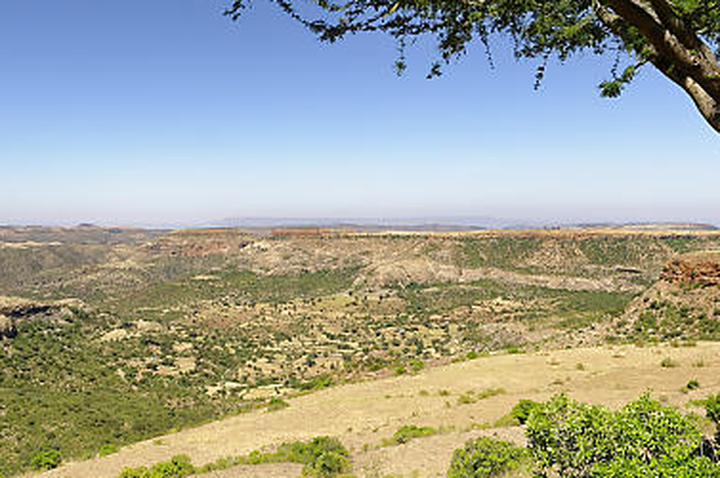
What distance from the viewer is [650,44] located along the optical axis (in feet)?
22.8

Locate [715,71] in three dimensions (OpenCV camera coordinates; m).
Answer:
(3.73, -1.76, 7.19)

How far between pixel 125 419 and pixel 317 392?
26.4m

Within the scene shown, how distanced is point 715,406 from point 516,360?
21875mm

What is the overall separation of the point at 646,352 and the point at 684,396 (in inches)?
536

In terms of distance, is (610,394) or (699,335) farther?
(699,335)

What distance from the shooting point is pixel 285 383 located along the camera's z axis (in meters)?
63.1

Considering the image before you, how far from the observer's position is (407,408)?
2841 cm

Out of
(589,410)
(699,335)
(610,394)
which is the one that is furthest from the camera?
(699,335)

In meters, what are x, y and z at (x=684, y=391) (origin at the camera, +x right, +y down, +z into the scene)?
(12.34, 6.29, 24.61)

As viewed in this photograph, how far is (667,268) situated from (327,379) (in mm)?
36859

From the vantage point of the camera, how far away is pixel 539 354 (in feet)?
130

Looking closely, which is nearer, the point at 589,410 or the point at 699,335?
the point at 589,410

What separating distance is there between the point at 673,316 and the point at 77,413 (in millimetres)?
56816

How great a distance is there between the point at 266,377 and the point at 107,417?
2117 cm

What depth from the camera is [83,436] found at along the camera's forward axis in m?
45.2

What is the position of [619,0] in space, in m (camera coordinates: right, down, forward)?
(2.48, -2.36, 6.51)

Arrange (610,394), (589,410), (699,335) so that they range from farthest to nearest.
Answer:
(699,335), (610,394), (589,410)

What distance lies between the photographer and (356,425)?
2618 cm

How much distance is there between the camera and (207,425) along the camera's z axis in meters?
30.9

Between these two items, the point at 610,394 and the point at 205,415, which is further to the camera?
the point at 205,415

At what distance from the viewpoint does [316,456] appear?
60.9ft

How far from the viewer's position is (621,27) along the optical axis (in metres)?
7.04
